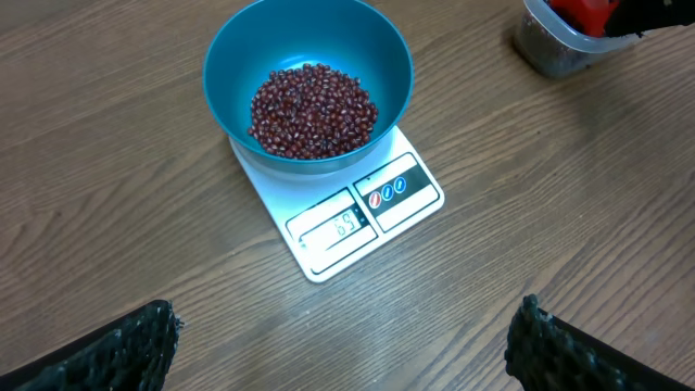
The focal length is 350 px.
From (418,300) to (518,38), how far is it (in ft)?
1.059

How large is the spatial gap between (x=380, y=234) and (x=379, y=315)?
7.3cm

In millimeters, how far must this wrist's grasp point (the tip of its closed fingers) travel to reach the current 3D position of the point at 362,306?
232

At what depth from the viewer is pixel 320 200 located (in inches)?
12.92

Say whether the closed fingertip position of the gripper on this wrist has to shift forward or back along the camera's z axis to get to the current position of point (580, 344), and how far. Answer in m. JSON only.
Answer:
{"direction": "back", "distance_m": 0.024}

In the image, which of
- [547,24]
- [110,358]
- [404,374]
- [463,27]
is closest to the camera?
[110,358]

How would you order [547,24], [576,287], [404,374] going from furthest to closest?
[547,24] > [576,287] > [404,374]

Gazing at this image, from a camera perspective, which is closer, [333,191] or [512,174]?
[333,191]

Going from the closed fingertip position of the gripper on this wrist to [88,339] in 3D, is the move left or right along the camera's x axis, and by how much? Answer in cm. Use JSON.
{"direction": "left", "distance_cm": 5.1}

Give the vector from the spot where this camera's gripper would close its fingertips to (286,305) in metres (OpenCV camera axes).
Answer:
(-0.055, 0.064, 0.220)

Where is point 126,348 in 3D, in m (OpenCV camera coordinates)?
(-0.048, 0.033, 0.076)

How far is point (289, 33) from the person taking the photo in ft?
1.100

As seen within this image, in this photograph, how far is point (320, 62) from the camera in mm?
359

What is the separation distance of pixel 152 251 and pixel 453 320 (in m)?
0.284

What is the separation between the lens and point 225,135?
0.373 m

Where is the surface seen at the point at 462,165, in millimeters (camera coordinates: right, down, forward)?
(119, -32, 371)

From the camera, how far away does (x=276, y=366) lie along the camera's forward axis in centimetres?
29.7

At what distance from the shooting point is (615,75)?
0.422 m

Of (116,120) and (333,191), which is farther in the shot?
(116,120)

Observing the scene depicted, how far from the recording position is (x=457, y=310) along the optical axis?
32.0 cm

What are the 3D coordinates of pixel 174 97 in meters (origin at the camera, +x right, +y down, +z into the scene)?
(-0.194, -0.110, 0.388)

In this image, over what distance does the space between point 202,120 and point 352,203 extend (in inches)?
7.49

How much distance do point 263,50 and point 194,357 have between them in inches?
11.10

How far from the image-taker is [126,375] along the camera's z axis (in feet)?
0.257

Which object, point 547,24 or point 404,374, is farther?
point 547,24

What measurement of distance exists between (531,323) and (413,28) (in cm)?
42.3

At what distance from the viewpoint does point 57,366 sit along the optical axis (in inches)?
2.38
